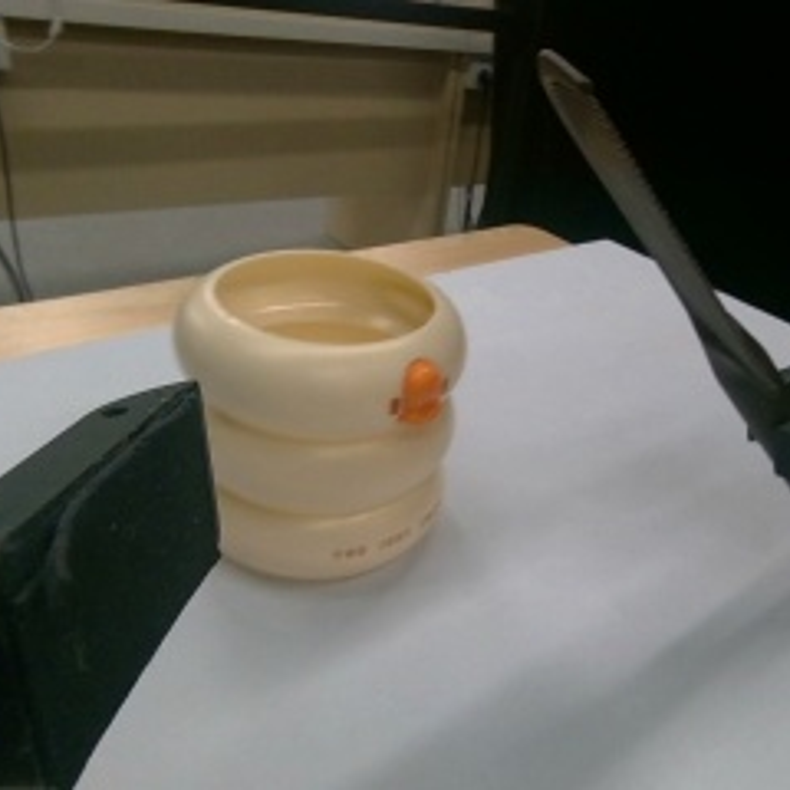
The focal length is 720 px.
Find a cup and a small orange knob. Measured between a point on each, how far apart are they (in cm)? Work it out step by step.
Cup: at (317, 432), depth ≈ 23.1 cm
Small orange knob: at (419, 390), depth ≈ 23.4 cm
Gap across the image ≈ 3.5 cm
Depth gap = 23.4 − 23.1 = 0.3 cm
Distance = √(gap across the image² + depth gap²) = √(3.5² + 0.3²) = 3.5 cm
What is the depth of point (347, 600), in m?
0.270
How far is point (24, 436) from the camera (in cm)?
31.8
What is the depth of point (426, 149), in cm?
189.4
